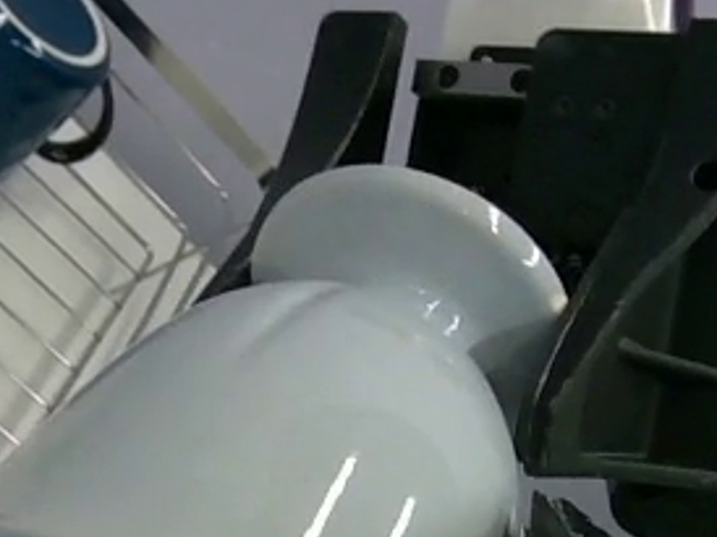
The surface at (x=681, y=129) is at a depth of 21 cm.
A straight line from the surface at (x=103, y=255) to the surface at (x=681, y=129) would be 44 cm long.
The depth of the surface at (x=310, y=522) is 12 cm.
The segment joining the surface at (x=310, y=522) and the surface at (x=592, y=533) has a length of 4 cm.
A straight line from the surface at (x=79, y=69) to the surface at (x=129, y=302) would be 16 cm long.
